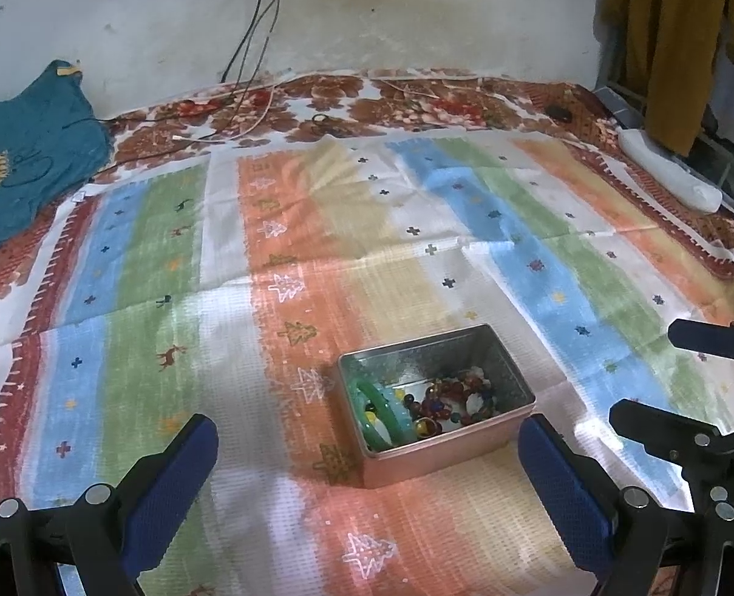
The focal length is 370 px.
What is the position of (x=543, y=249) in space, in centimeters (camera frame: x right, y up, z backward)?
(26.1, 7.4, -50.7)

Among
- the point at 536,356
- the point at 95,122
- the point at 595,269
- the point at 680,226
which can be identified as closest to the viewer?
the point at 536,356

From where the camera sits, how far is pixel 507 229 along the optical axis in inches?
20.68

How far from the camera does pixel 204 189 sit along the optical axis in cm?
58.7

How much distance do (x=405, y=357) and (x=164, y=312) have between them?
27.3cm

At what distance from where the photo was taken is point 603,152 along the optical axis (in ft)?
2.916

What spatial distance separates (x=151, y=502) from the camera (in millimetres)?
69

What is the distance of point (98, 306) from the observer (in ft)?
1.289

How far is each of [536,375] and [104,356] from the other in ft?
1.530

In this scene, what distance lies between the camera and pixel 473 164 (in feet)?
2.308

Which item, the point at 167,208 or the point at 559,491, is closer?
the point at 559,491

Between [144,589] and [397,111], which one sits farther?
[397,111]

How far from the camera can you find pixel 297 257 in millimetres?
476

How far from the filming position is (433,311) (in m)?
0.419

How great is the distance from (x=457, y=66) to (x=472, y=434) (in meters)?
1.165

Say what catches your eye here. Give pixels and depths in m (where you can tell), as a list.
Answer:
- teal garment (33, 152)
- mustard garment (671, 25)
- striped cloth (300, 255): 0.478 m
- open metal tin (507, 395): 0.298 m
- green bangle (382, 404)

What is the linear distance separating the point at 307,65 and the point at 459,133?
49.0 cm

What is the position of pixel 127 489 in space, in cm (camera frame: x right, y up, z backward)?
(-5.8, -4.6, -6.8)
